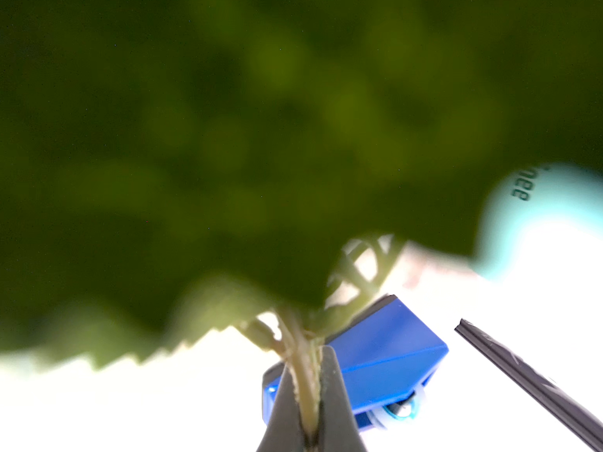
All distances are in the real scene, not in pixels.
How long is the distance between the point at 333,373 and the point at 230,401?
16.4 centimetres

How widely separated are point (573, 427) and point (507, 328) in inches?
7.99

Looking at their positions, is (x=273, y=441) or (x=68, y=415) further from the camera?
(x=68, y=415)

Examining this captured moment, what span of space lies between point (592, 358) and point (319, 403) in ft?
2.256

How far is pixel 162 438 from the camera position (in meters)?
0.164

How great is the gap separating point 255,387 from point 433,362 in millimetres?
151

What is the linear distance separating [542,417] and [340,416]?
806 mm

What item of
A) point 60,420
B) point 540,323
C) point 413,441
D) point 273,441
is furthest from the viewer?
point 413,441

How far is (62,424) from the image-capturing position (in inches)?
4.58

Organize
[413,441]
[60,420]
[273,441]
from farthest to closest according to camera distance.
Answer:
[413,441]
[60,420]
[273,441]

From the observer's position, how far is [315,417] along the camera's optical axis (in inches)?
2.38

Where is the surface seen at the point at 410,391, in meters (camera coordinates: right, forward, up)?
(0.088, 0.211, -0.124)

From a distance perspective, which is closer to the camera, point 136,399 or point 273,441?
point 273,441

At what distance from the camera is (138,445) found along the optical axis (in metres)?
0.154

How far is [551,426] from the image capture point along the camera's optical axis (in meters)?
0.555

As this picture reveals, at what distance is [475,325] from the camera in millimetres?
683

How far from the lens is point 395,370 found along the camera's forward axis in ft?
0.712

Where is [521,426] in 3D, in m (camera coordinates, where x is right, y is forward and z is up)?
(0.481, 0.568, -0.411)

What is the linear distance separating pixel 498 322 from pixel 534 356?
0.090 metres

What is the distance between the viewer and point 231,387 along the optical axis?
0.600 ft

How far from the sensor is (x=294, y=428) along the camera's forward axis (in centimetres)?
5.7

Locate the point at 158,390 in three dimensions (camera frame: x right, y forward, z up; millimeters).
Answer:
(-75, 140, -81)
